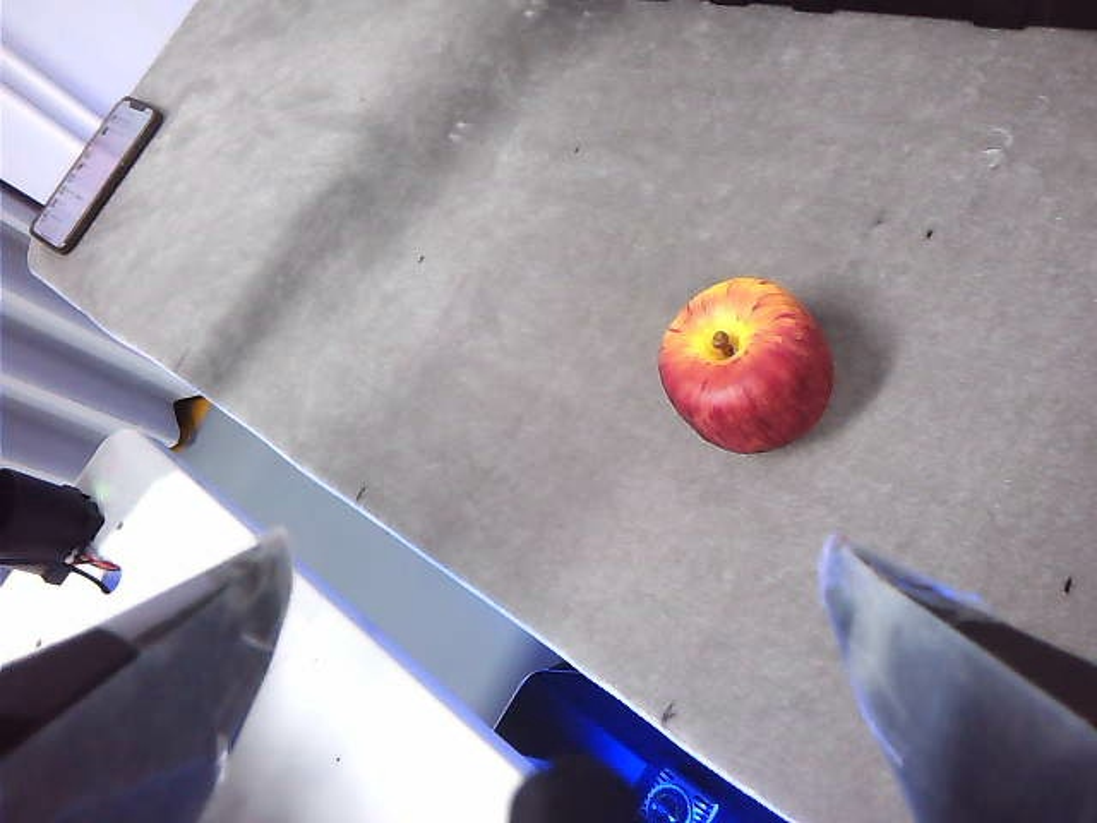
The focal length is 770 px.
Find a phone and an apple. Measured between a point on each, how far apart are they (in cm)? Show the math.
Phone: pixel (100, 170), depth ~ 73.3 cm
Apple: pixel (746, 366), depth ~ 30.9 cm
Difference across the image ~ 55.0 cm
Depth difference = 73.3 - 30.9 = 42.4 cm
Total distance = sqrt(difference across the image**2 + depth difference**2) = sqrt(55.0**2 + 42.4**2) = 69.4 cm
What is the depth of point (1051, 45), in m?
0.373
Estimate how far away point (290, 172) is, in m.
0.610
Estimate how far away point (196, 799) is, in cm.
10.3
